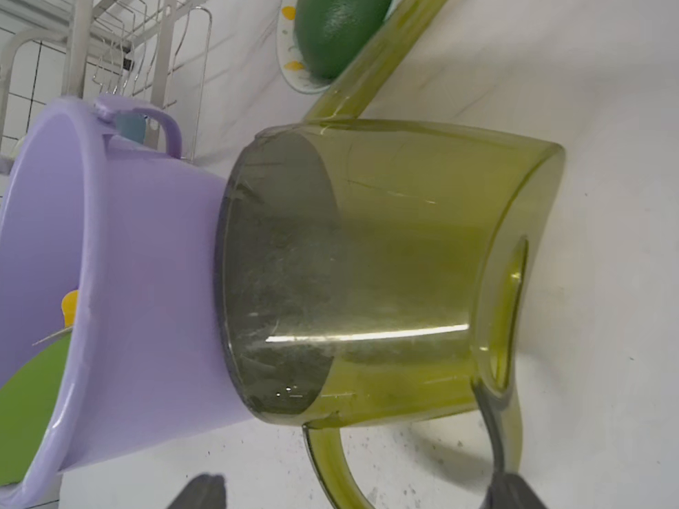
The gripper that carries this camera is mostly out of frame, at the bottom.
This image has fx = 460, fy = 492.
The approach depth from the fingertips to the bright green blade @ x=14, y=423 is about 11.3 cm.
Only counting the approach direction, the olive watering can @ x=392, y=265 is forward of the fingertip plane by 11.2 cm.
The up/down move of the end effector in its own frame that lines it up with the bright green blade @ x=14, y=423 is 10.4 cm down.
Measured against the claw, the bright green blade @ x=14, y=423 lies left.
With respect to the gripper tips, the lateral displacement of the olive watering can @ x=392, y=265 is 1.4 cm to the right.
